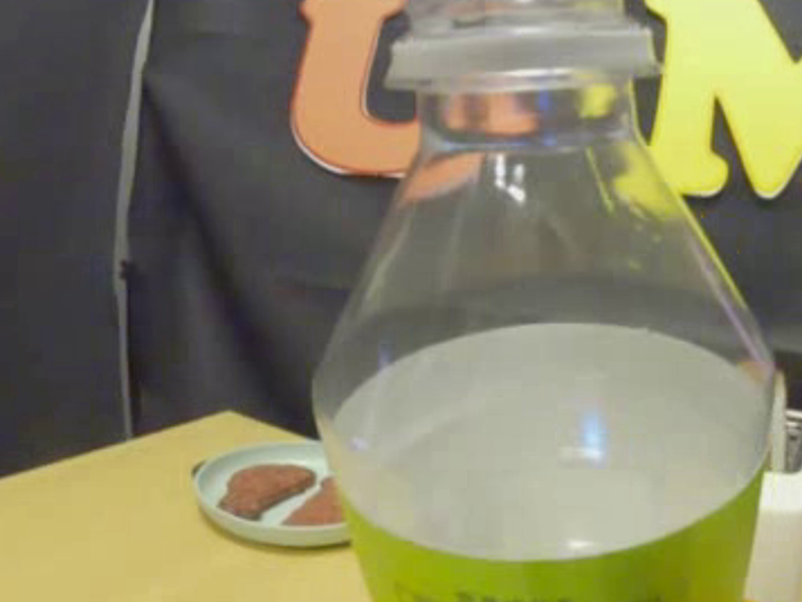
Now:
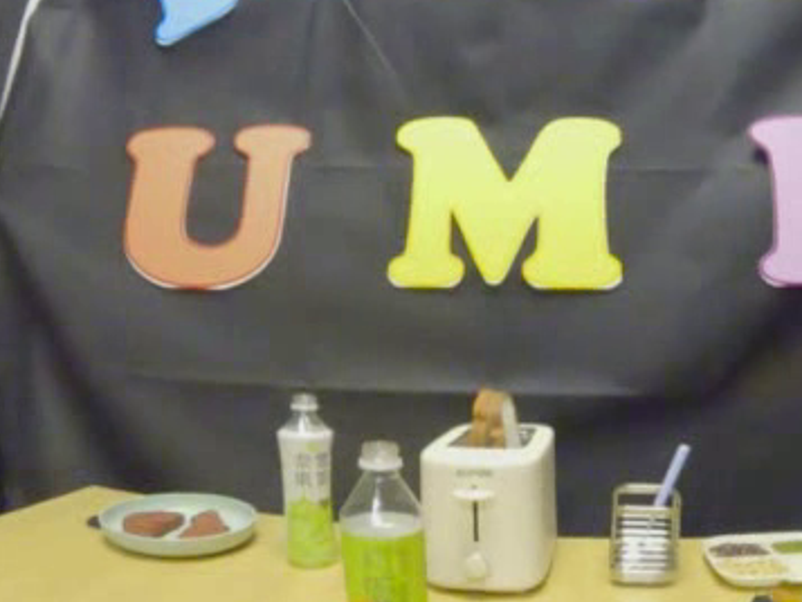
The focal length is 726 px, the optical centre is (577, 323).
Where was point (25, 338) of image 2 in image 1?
[174, 226]
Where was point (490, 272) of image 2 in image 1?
[764, 182]
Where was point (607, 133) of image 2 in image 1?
out of view
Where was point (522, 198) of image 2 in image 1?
out of view
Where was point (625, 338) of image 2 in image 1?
out of view
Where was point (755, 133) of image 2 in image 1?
out of view
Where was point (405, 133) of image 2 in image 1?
out of view
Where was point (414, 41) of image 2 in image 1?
out of view
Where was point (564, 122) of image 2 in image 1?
out of view
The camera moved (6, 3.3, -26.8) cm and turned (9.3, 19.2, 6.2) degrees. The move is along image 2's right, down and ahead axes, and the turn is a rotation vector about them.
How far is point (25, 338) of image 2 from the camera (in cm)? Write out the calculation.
Same point in image 1: (174, 226)
Lens distortion: too large to triangulate
Depth by eye ≈ 95.1 cm
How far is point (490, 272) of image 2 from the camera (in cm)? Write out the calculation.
Same point in image 1: (764, 182)
Lens distortion: too large to triangulate
Depth by eye ≈ 99.4 cm
